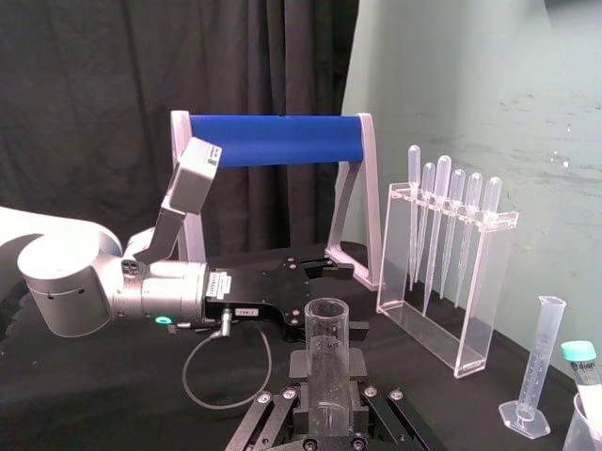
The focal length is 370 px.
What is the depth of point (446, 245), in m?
0.440
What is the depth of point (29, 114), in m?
1.011
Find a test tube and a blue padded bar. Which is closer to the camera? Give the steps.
Test tube: pixel (331, 333), depth ≈ 14.4 cm
Blue padded bar: pixel (249, 140), depth ≈ 50.8 cm
Comparison: 14.4 < 50.8
Closer: test tube
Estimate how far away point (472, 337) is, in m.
0.411
